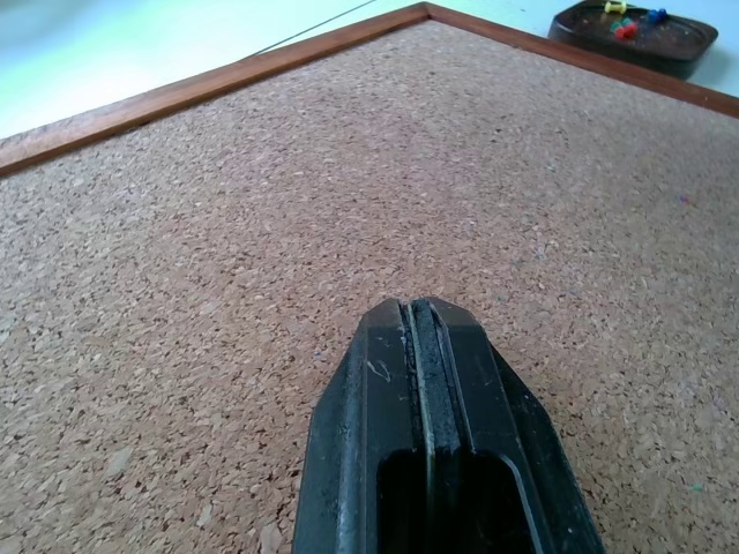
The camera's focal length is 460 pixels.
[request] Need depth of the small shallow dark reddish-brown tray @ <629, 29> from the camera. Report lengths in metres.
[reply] 0.267m.
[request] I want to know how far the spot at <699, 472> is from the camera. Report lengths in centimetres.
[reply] 9.2cm.
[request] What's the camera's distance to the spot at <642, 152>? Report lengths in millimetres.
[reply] 176mm.
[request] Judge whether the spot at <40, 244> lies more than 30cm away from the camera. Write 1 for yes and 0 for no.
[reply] 0
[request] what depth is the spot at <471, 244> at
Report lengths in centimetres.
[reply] 13.5cm.
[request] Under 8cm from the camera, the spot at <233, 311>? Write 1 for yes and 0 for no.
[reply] 0
